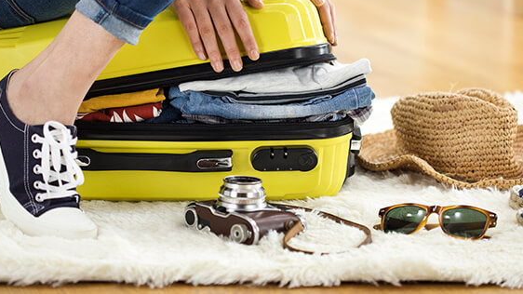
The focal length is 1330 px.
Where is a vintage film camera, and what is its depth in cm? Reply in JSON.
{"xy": [241, 212], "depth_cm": 148.3}
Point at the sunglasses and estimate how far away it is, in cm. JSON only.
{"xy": [446, 220], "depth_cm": 149.1}
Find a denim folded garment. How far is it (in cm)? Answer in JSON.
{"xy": [268, 110], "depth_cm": 157.9}
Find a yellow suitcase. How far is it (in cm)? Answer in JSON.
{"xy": [143, 141], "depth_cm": 159.1}
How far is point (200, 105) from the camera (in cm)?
158.4
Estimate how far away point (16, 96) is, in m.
1.51
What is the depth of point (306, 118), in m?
1.59
